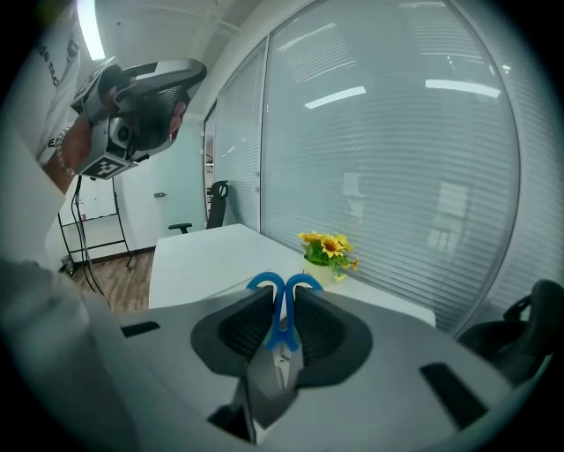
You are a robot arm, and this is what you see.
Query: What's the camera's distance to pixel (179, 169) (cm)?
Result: ~177.7 cm
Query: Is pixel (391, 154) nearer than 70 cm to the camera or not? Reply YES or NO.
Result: YES
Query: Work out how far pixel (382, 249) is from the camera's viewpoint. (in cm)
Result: ~38.2 cm
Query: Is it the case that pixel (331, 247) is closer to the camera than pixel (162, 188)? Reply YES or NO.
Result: YES
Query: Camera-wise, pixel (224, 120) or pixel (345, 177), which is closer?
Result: pixel (345, 177)
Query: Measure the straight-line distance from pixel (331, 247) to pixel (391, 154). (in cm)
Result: ~33.3 cm
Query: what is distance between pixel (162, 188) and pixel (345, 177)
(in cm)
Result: ~252.0 cm
